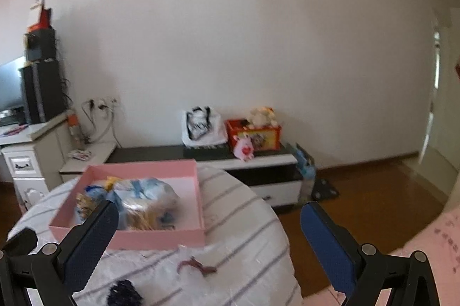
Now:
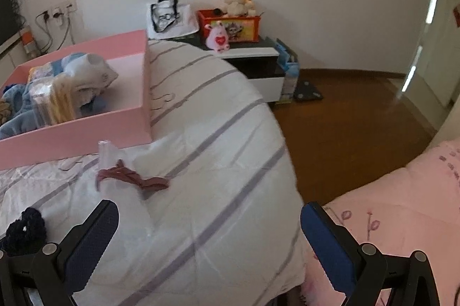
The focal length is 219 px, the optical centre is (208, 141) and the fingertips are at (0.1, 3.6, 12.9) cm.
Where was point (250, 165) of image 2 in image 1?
[263, 261]
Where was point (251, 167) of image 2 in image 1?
[264, 262]
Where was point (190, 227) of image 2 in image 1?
[228, 291]
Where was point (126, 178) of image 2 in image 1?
[195, 266]
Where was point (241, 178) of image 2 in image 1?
[258, 268]
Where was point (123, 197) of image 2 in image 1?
[194, 274]
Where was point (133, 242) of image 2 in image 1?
[196, 297]
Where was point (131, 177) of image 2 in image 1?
[198, 265]
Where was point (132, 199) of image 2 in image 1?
[198, 276]
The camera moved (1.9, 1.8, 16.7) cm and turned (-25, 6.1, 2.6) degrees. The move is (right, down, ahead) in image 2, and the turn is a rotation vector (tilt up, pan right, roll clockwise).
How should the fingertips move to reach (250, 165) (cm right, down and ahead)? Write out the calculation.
Match in image 1: (263, 261)
Lens distortion: too large to triangulate
Depth ≈ 20.4 cm
Right of the camera = (x − centre x) × depth ÷ focal length = (250 − 208) × 20.4 ÷ 219 = 3.9 cm
Down from the camera = (y − centre y) × depth ÷ focal length = (165 − 141) × 20.4 ÷ 219 = 2.2 cm
From the fingertips = (right, down, depth) − fingertips = (3.9, 2.2, 20.4) − (0.1, 3.6, 12.9) = (3.8, -1.4, 7.5) cm
Between the fingers? no
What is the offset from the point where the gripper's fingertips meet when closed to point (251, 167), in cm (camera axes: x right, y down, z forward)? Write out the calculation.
Match in image 1: (264, 262)
Lens distortion: too large to triangulate
Depth ≈ 20.2 cm
Right of the camera = (x − centre x) × depth ÷ focal length = (251 − 208) × 20.2 ÷ 219 = 4.0 cm
Down from the camera = (y − centre y) × depth ÷ focal length = (167 − 141) × 20.2 ÷ 219 = 2.4 cm
From the fingertips = (right, down, depth) − fingertips = (4.0, 2.4, 20.2) − (0.1, 3.6, 12.9) = (3.9, -1.2, 7.3) cm
Between the fingers? no
